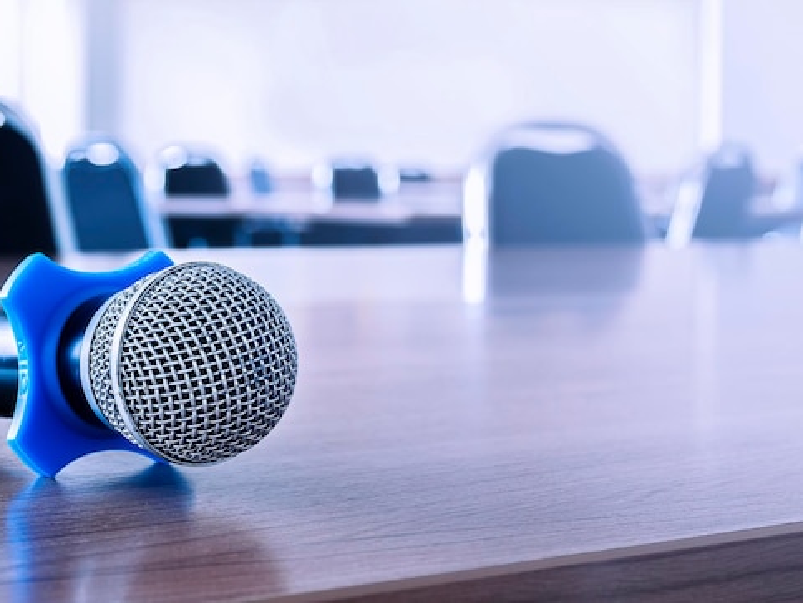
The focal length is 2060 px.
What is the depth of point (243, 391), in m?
0.532
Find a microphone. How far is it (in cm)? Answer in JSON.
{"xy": [77, 359], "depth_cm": 54.9}
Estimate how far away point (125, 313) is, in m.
0.536
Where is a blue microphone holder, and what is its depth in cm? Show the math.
Position in the image: (38, 357)
Endpoints: (45, 475), (65, 268)
Size in the image = sqrt((65 - 45)**2 + (475 - 268)**2) = 208 px
Actual size ~ 5.7 cm
Distance = focal length * actual size / size in the image = 2060 * 5.7 / 208 = 56.5 cm
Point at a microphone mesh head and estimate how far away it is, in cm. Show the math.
Position in the image: (191, 362)
Endpoints: (82, 364), (297, 362)
Size in the image = sqrt((297 - 82)**2 + (364 - 362)**2) = 215 px
Actual size ~ 5.6 cm
Distance = focal length * actual size / size in the image = 2060 * 5.6 / 215 = 53.7 cm
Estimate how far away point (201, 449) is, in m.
0.541
